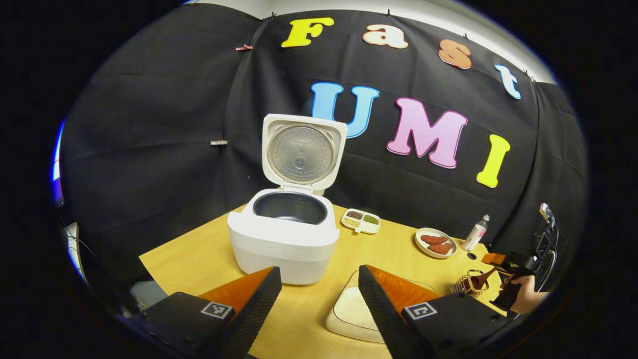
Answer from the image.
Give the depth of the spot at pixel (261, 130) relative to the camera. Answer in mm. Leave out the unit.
946
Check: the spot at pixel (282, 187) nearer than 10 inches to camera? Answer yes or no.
no
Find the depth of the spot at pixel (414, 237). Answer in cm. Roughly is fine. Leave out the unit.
63
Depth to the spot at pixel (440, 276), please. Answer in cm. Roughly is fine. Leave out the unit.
42
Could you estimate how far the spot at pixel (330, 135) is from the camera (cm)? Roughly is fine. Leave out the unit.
49
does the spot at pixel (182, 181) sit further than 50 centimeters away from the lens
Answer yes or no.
yes
